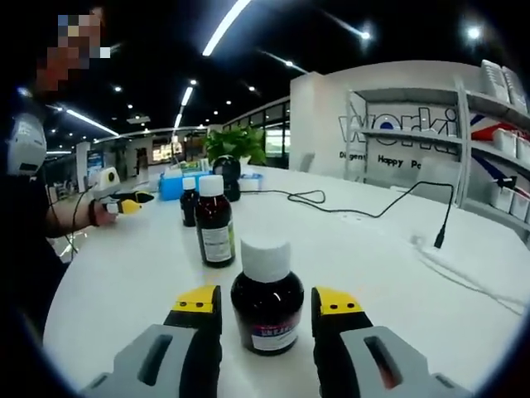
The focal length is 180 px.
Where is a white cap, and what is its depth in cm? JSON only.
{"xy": [266, 254], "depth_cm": 8.3}
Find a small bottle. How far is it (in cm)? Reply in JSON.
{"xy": [188, 199], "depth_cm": 32.4}
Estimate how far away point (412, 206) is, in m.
0.498
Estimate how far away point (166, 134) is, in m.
5.252
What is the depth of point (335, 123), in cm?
257.1
